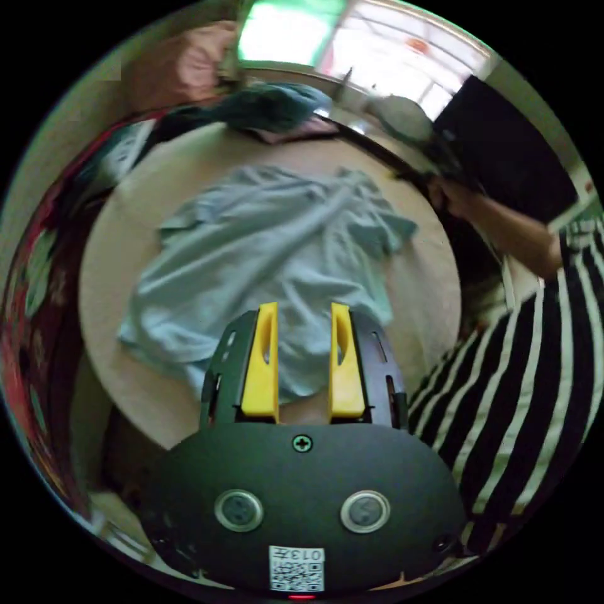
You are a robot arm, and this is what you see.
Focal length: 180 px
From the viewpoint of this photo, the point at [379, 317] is 0.26 meters away.
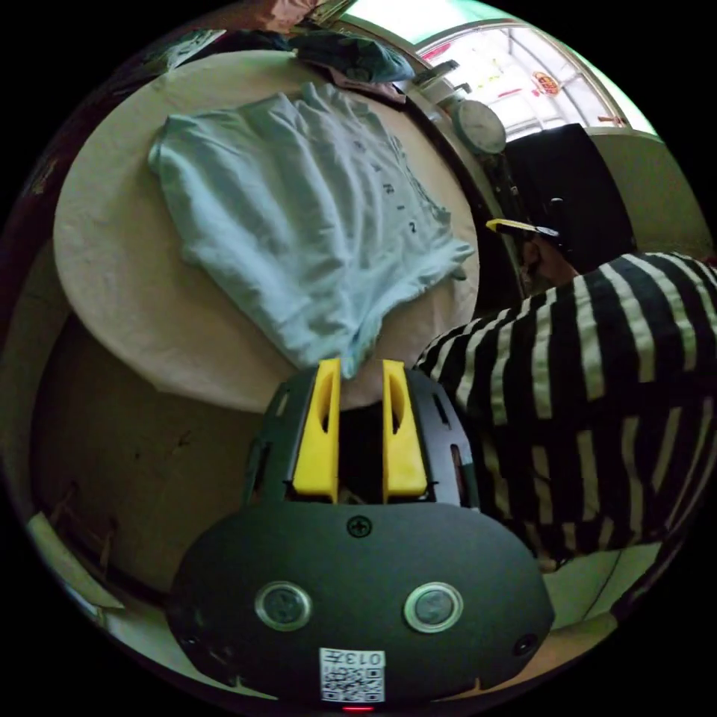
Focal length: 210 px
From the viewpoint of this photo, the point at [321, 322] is 0.19 meters away.
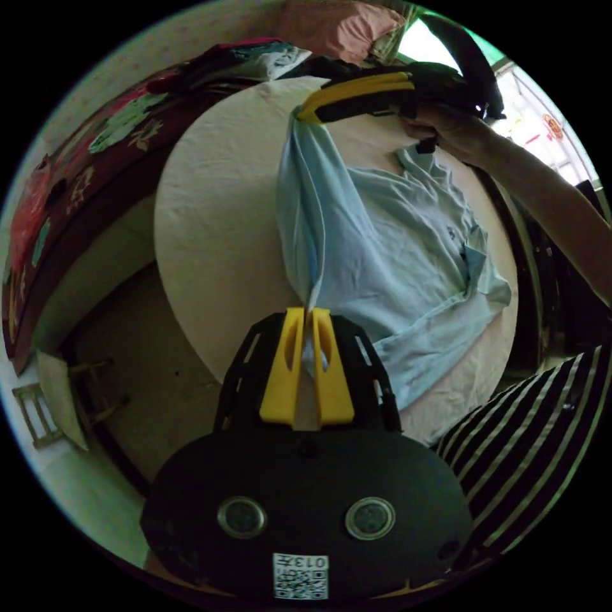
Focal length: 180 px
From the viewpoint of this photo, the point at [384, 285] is 0.19 meters away.
